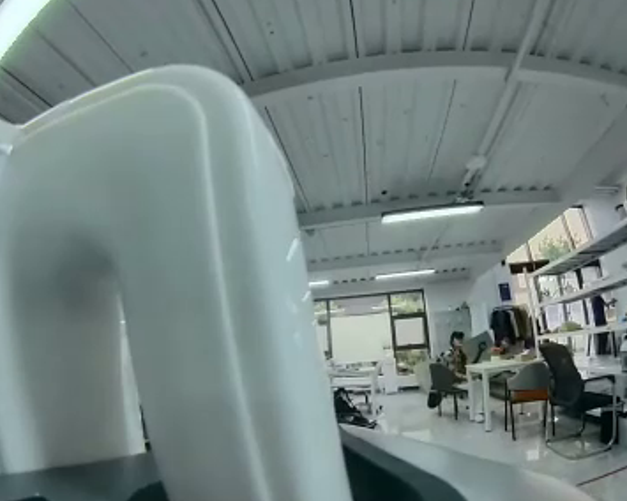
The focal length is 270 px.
Of pixel (332,316) and pixel (380,145), which has the smaller depth?
A: pixel (332,316) B: pixel (380,145)
B
Tell me the distance from the camera to pixel (490,89).
A: 182 cm B: 332 cm
A
For this image, determine the depth of pixel (520,410).
A: 164 cm B: 457 cm C: 274 cm
C
Tell me: pixel (322,120) or pixel (370,415), which is nearer the camera?
A: pixel (370,415) B: pixel (322,120)
B
Compute the norm of the vector from pixel (520,410) to pixel (504,433).
A: 96 cm B: 177 cm
A
Give me the depth of pixel (504,433).
A: 216 cm B: 453 cm C: 951 cm
A
